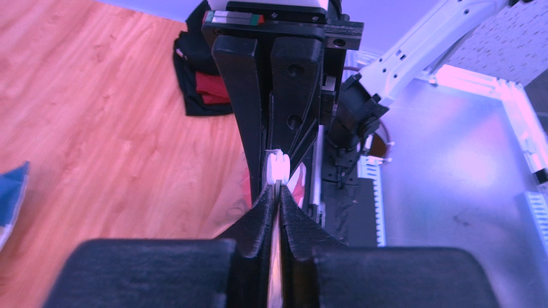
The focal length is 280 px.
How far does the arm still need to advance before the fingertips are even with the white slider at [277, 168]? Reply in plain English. Around 1.2 centimetres to go.
